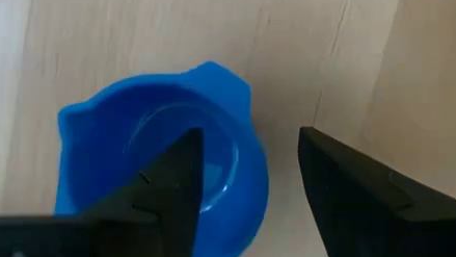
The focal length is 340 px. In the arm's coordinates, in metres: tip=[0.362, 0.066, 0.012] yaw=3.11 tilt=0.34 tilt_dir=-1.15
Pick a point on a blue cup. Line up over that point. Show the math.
Blue cup: pixel (119, 127)
Spot straight below the gripper: (259, 134)
Gap right in the picture ≈ -0.047 m
Gap up in the picture ≈ 0.006 m
Picture right, in the arm's axes = (cos(yaw), sin(yaw)) = (cos(3.11), sin(3.11)) = (-1.000, 0.032)
Picture up, in the arm's axes = (-sin(yaw), cos(yaw)) = (-0.032, -1.000)
Move = gap right × picture right + gap up × picture up = -0.047 × (-1.000, 0.032) + 0.006 × (-0.032, -1.000) = (0.047, -0.008) m
Goal = tip + move = (0.362, 0.066) + (0.047, -0.008) = (0.409, 0.058) m
Length of the move = √(0.047² + (-0.008)²) = 0.048 m
Lined up before the move (within 0.02 m)? 0.048 ≥ 0.02, so no
